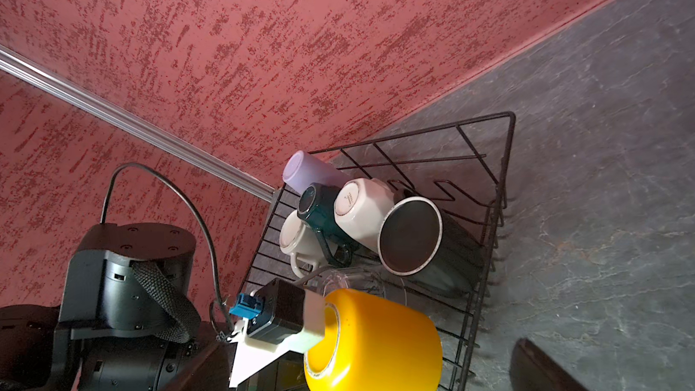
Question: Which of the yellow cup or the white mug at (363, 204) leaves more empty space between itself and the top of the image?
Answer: the yellow cup

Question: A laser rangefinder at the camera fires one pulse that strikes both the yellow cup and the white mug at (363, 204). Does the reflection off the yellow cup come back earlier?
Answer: yes

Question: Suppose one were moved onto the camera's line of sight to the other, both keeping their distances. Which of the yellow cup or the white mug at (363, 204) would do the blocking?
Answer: the yellow cup

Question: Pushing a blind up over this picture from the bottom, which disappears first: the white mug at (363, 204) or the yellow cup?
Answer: the yellow cup

